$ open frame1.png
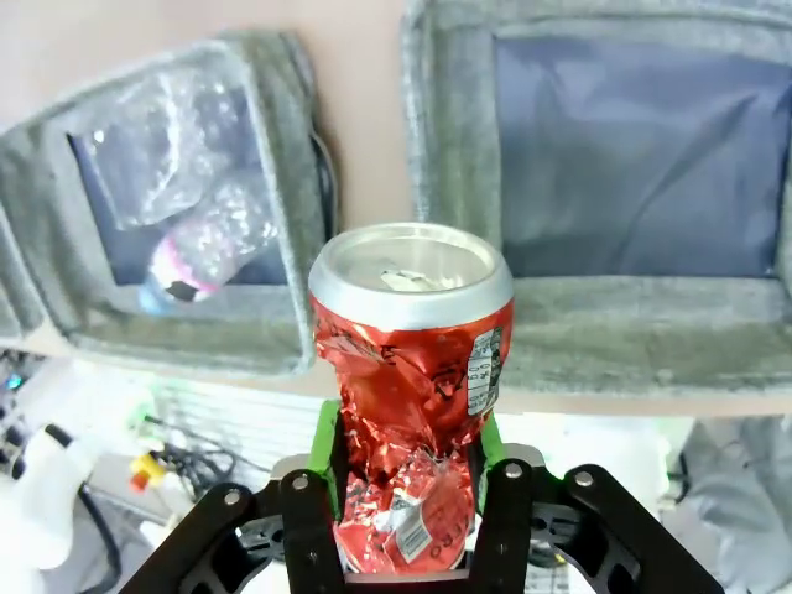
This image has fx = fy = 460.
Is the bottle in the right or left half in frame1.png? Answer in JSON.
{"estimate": "left"}

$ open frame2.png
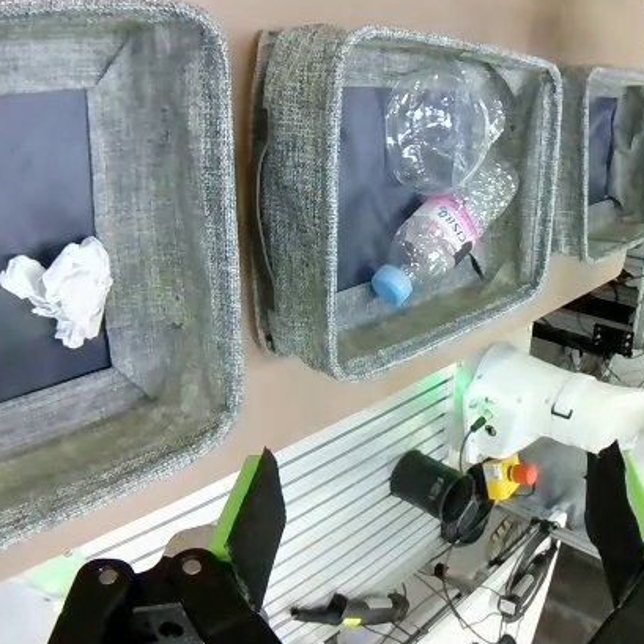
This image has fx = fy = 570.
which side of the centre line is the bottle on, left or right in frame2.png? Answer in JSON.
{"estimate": "right"}

